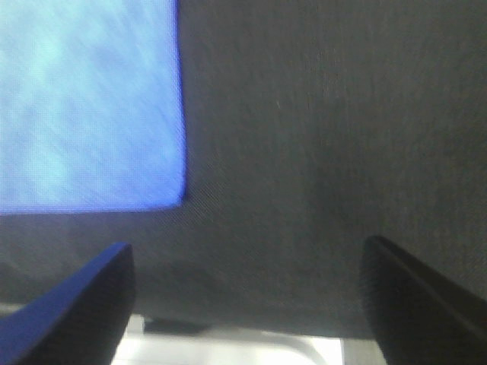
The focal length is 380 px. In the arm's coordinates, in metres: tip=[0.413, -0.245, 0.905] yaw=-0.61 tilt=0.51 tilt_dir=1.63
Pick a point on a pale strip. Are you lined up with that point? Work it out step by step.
Pale strip: at (229, 350)
Spot straight below the gripper: (308, 222)
Gap right in the image ≈ -0.061 m
Gap up in the image ≈ -0.098 m
Image right, in the arm's axes = (cos(yaw), sin(yaw)) = (cos(-0.61), sin(-0.61)) = (0.820, -0.573)
Image up, in the arm's axes = (-sin(yaw), cos(yaw)) = (0.573, 0.820)
Move = gap right · image right + gap up · image up = -0.061 · (0.820, -0.573) + (-0.098) · (0.573, 0.820) = (-0.106, -0.045) m
New position = tip + move = (0.413, -0.245) + (-0.106, -0.045) = (0.307, -0.290) m
Distance to move = √((-0.106)² + (-0.045)²) = 0.115 m
Lined up (within 0.02 m)? 0.115 ≥ 0.02, so no
